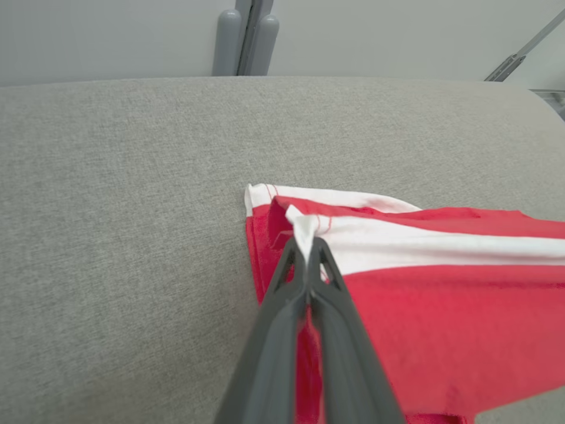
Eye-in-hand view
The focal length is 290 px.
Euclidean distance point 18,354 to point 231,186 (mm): 125
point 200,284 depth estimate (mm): 153
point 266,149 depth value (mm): 212
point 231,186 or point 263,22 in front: point 231,186
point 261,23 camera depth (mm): 519
